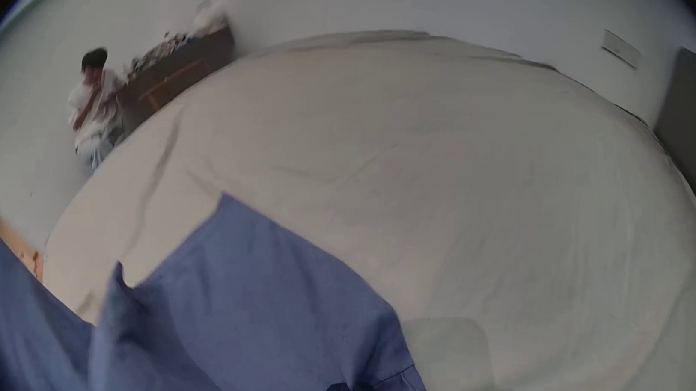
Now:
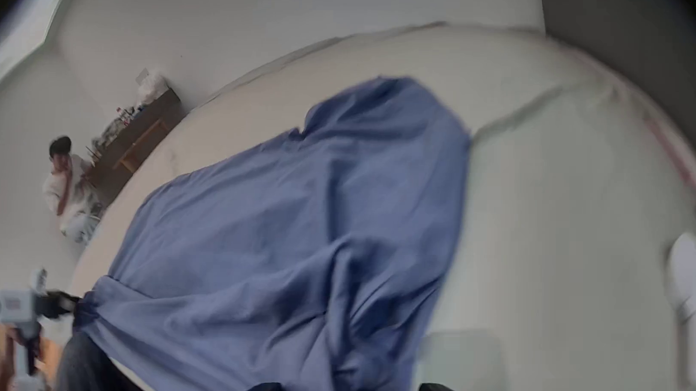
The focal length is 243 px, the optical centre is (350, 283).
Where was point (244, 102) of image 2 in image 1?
[276, 81]
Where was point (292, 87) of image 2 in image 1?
[336, 84]
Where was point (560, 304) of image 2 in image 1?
out of view
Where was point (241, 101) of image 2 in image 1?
[275, 76]
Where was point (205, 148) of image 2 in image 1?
[193, 144]
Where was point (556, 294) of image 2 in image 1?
out of view
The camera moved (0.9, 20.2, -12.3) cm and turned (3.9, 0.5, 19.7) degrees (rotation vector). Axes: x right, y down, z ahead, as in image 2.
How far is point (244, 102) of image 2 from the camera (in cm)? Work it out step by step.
Match in image 1: (276, 81)
Lens distortion: too large to triangulate
Estimated depth ≈ 55.4 cm
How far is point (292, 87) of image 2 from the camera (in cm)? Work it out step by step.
Match in image 1: (336, 84)
Lens distortion: too large to triangulate
Estimated depth ≈ 46.8 cm
